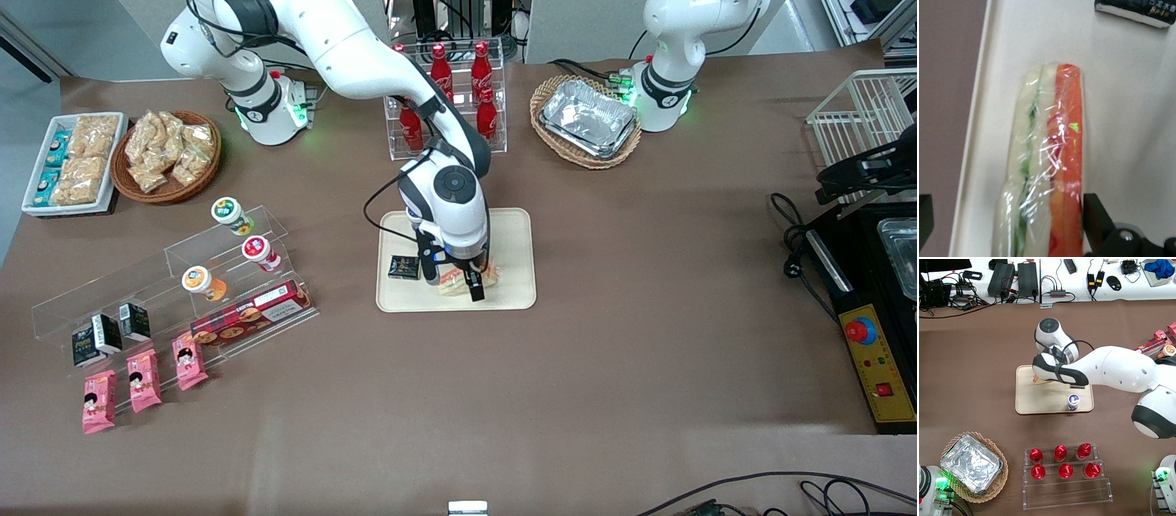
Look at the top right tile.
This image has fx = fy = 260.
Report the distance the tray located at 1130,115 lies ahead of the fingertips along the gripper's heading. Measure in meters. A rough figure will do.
0.05 meters

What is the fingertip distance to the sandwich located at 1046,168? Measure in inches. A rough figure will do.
1 inch

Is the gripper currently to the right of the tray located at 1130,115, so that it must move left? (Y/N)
N

